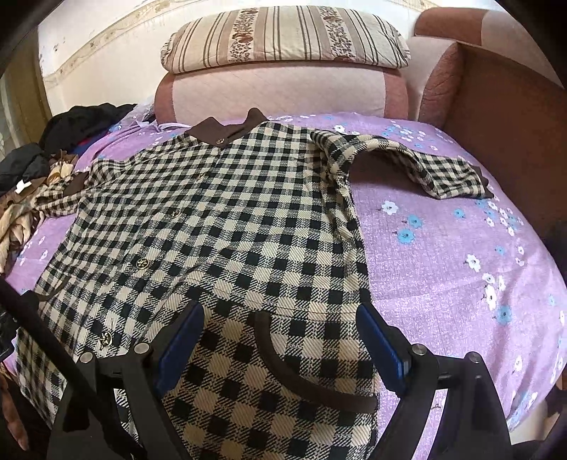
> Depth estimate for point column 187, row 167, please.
about 33 cm
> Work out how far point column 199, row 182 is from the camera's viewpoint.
about 30 cm
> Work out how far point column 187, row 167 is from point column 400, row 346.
about 37 cm
